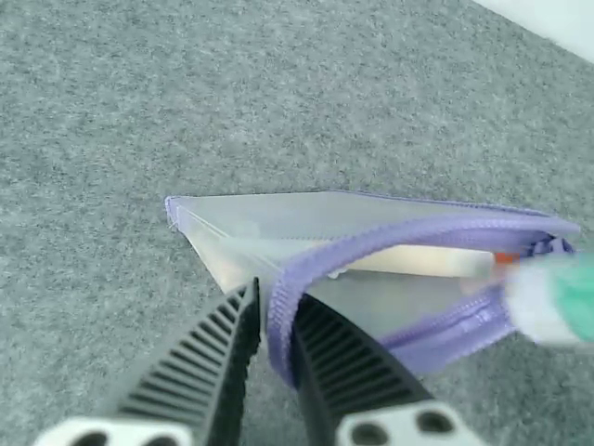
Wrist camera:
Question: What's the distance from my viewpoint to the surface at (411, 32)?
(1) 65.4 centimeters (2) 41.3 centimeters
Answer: (2) 41.3 centimeters

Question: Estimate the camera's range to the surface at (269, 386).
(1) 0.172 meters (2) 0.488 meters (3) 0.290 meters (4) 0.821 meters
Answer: (3) 0.290 meters

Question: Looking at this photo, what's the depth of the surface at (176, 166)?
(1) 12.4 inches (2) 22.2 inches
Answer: (1) 12.4 inches

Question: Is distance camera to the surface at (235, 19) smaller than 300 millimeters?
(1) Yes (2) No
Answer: (2) No

